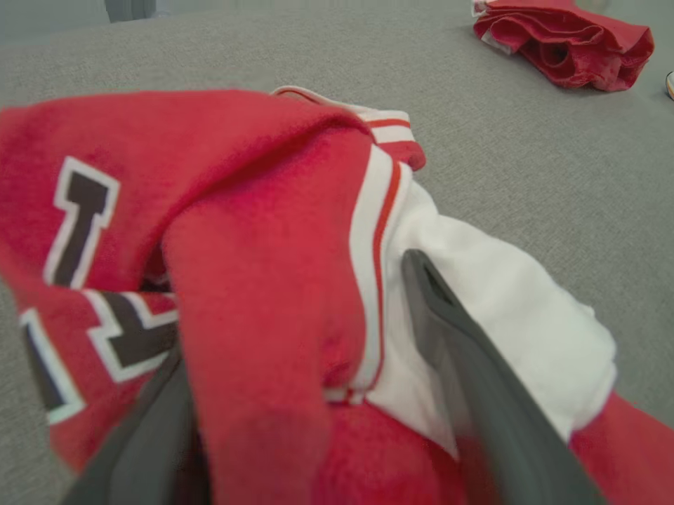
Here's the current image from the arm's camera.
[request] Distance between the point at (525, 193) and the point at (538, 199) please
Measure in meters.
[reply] 0.009
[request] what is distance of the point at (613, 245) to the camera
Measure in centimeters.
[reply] 21.8
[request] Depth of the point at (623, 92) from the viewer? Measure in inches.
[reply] 14.3
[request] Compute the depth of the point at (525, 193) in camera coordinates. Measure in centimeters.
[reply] 21.9
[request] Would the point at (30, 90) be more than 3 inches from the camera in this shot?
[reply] yep
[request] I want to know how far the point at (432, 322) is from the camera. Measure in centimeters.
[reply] 8.2
